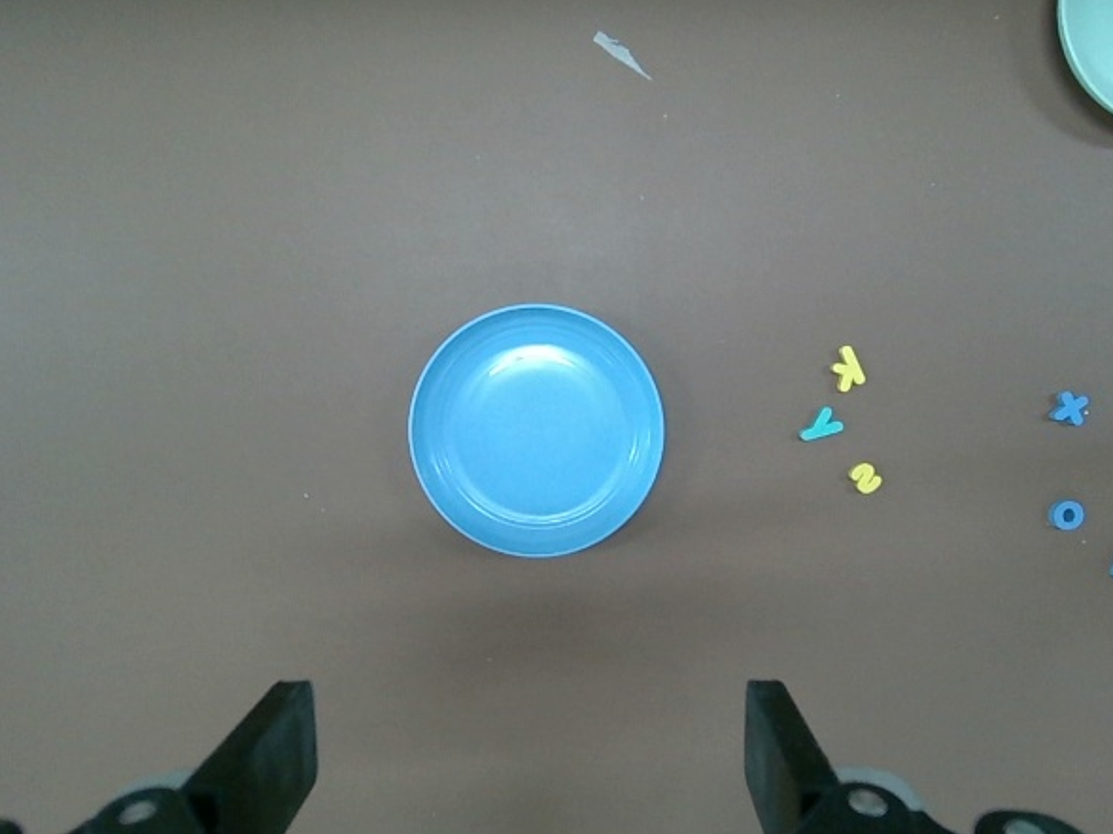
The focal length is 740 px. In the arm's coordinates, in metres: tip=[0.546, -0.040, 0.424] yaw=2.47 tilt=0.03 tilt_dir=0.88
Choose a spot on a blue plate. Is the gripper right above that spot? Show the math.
Blue plate: pixel (537, 420)
Where the gripper would land: (566, 434)
Offset right in the picture ≈ -0.023 m
Offset up in the picture ≈ 0.011 m
Picture right, in the arm's axes = (cos(yaw), sin(yaw)) = (cos(2.47), sin(2.47)) = (-0.783, 0.622)
Picture up, in the arm's axes = (-sin(yaw), cos(yaw)) = (-0.622, -0.783)
Move = offset right · picture right + offset up · picture up = -0.023 · (-0.783, 0.622) + 0.011 · (-0.622, -0.783) = (0.011, -0.023) m
Target = tip + move = (0.546, -0.040) + (0.011, -0.023) = (0.557, -0.063) m
Distance to move = √(0.011² + (-0.023)²) = 0.025 m
Lined up (within 0.02 m)? 0.025 ≥ 0.02, so no
